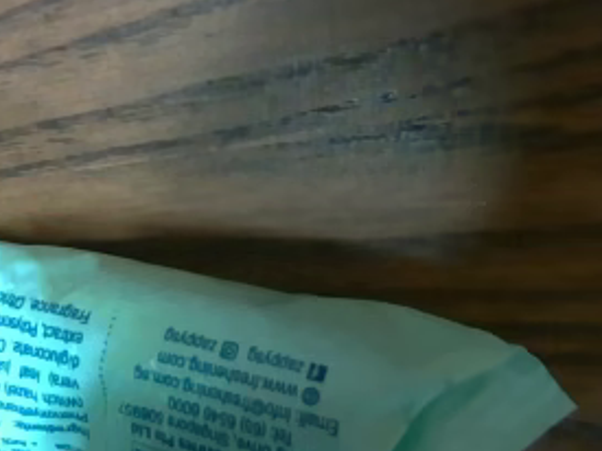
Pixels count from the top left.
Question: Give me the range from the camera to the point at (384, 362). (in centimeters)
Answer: 7.4

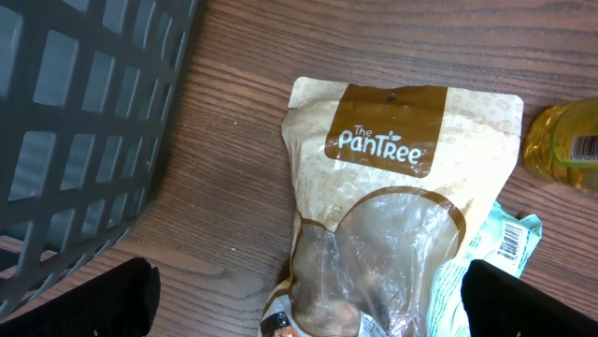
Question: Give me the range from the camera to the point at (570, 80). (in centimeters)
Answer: 23.0

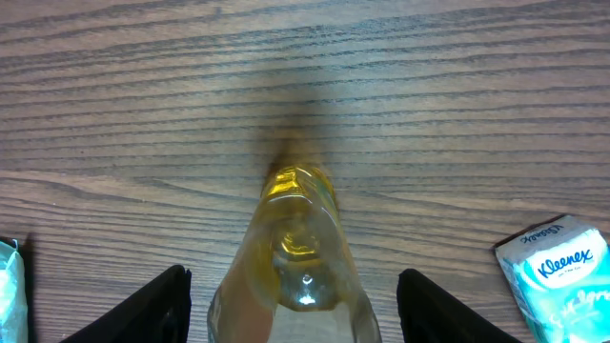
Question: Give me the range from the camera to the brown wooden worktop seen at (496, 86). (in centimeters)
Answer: 18.1

